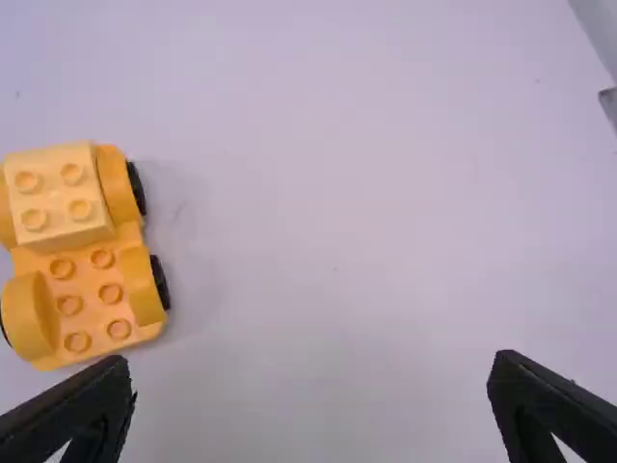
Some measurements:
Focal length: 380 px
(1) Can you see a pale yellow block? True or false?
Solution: True
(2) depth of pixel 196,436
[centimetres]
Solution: Somewhere near 17.3cm.
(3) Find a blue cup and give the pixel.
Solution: I can't spot any blue cup.
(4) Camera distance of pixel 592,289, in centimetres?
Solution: Pixel 592,289 sits about 25.5cm away.
